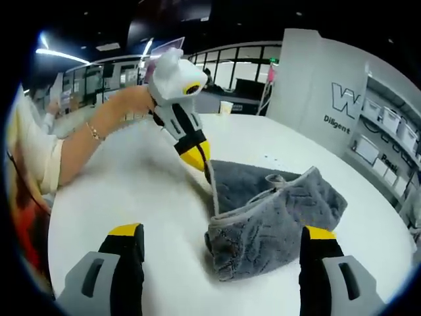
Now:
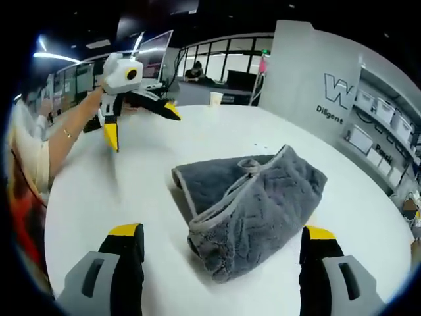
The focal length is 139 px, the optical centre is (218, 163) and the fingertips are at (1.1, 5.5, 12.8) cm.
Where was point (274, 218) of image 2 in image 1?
[288, 233]
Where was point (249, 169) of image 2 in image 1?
[275, 184]
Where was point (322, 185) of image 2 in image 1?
[342, 209]
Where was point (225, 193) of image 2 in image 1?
[248, 202]
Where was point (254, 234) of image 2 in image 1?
[266, 242]
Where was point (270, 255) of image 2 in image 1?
[277, 266]
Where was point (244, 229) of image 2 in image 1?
[258, 235]
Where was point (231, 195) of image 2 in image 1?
[253, 204]
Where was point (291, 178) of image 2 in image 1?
[312, 197]
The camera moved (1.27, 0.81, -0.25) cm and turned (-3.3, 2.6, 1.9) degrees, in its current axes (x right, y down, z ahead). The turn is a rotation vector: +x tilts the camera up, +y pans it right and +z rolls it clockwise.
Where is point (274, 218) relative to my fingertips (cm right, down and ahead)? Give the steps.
In image 1: (288, 233)
Lens distortion: too large to triangulate
Depth ≈ 15.6 cm
Right of the camera ≈ 7.1 cm
Down from the camera ≈ 6.9 cm
Offset = (right, down, depth) - fingertips = (7.1, 6.9, 15.6) - (1.1, 5.5, 12.8) = (6.0, 1.4, 2.8) cm
Would closing now pinch that exact spot? no
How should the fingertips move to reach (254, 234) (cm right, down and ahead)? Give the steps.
In image 1: (266, 242)
Lens distortion: too large to triangulate
Depth ≈ 13.5 cm
Right of the camera ≈ 4.0 cm
Down from the camera ≈ 7.8 cm
Offset = (right, down, depth) - fingertips = (4.0, 7.8, 13.5) - (1.1, 5.5, 12.8) = (2.9, 2.3, 0.7) cm
Would closing now pinch that exact spot? no
